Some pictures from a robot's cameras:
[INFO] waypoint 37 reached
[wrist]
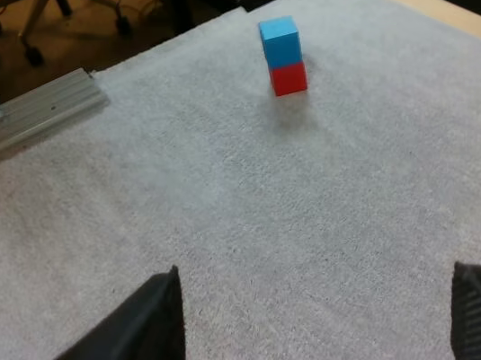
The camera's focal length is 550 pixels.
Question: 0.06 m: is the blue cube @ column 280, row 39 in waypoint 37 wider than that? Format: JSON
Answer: {"answer": false}

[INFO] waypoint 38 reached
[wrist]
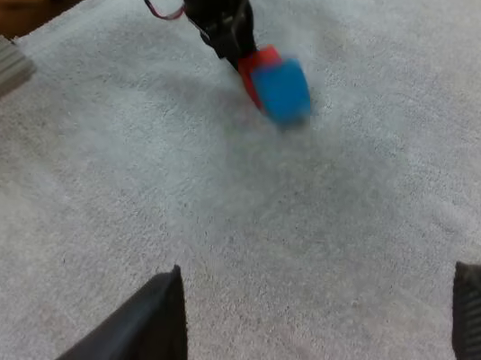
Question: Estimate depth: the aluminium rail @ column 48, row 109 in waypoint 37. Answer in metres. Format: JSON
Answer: {"answer_m": 0.67}

